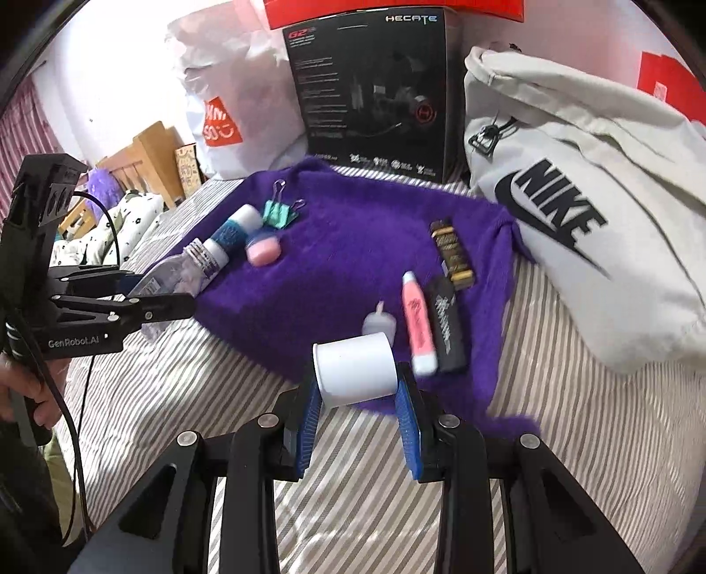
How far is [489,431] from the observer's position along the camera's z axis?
0.125 meters

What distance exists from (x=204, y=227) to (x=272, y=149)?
169mm

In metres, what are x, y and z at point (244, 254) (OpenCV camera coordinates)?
(-0.128, -0.052, 0.283)

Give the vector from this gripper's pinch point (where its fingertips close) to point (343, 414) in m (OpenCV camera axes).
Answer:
(-0.012, 0.044, 0.050)

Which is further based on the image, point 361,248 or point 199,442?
point 361,248

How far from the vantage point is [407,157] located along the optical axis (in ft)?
1.039

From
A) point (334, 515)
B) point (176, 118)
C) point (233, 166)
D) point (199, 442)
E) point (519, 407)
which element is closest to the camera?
point (199, 442)

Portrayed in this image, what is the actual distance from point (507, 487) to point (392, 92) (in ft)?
1.160

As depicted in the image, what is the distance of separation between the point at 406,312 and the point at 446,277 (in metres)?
0.046

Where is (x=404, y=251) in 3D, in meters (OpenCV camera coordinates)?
(0.043, -0.047, 0.254)

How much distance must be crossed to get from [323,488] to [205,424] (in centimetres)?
11.0

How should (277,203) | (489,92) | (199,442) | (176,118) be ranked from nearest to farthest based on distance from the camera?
(199,442) → (489,92) → (277,203) → (176,118)

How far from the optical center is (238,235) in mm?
267

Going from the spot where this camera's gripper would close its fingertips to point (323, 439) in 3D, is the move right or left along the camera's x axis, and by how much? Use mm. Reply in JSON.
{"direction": "left", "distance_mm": 26}

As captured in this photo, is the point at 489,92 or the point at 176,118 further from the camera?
the point at 176,118

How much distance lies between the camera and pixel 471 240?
23.9cm

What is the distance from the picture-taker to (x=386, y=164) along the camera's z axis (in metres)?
0.341

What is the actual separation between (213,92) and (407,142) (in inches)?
10.50

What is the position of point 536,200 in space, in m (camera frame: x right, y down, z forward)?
(0.153, -0.086, 0.187)

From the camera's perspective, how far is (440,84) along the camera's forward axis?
0.708 ft

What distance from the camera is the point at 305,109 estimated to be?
1.031 feet

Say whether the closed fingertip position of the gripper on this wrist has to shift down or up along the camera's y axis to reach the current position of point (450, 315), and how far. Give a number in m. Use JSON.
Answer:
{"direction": "up", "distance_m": 0.025}

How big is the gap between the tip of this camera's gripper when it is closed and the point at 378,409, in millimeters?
56

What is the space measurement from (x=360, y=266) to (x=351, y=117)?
0.217 metres

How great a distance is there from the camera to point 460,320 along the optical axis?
0.626 ft

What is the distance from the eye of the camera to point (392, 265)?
0.246m

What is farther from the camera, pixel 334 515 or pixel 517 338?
pixel 517 338
